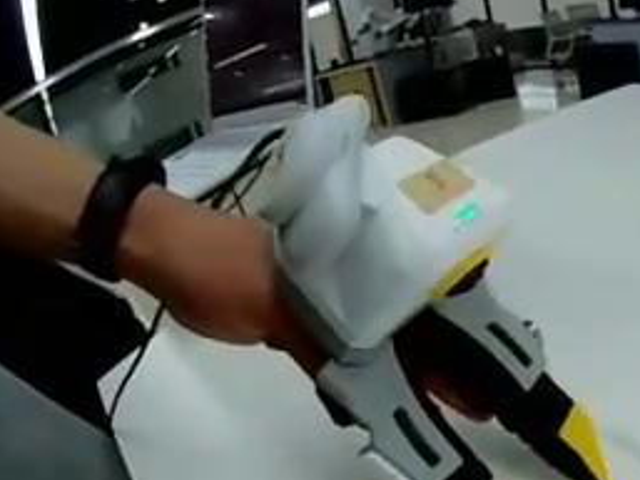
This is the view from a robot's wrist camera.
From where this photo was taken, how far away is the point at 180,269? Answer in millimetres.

Looking through the camera, the point at 180,269 is about 232 mm away.

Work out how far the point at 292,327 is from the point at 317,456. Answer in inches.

The vector from the point at 292,327 to the point at 317,456 has a length of 5.7 in.

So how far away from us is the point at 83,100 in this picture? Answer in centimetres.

The point at 83,100 lies at roughly 571.5 cm from the camera.

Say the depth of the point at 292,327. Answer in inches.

From where the picture was taken, the point at 292,327 is about 8.5 in away.

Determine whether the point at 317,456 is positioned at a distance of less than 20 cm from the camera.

no

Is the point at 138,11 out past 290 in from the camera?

no

